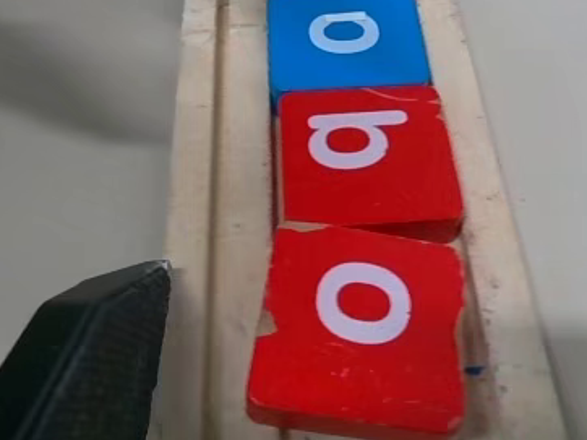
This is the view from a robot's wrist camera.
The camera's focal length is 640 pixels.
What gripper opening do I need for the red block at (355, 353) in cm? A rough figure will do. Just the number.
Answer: 3
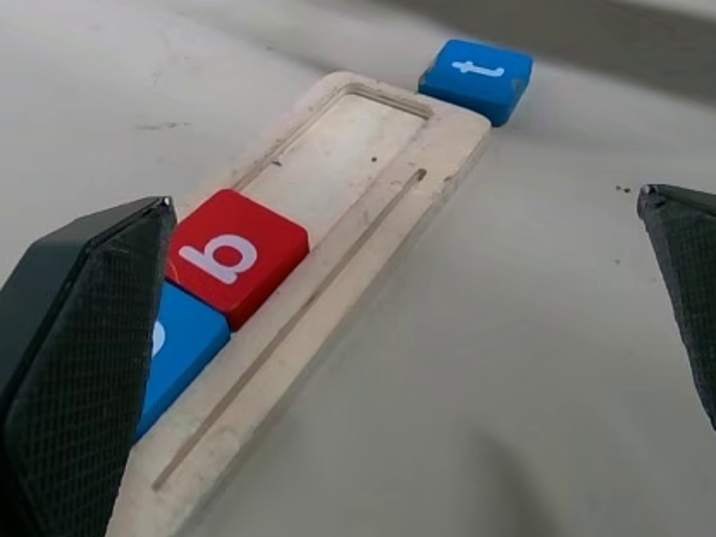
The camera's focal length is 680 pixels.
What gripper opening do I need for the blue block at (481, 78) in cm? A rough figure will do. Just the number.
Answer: 3
